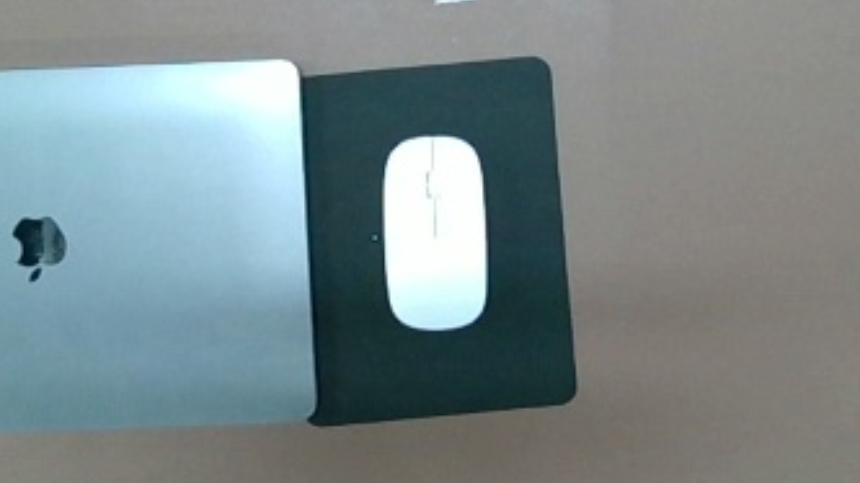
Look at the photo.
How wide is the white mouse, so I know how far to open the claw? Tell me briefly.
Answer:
Around 5.9 cm across.
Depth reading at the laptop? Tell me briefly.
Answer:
57.1 cm.
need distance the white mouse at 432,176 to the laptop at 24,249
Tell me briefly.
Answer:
That's roughly 23.7 cm.
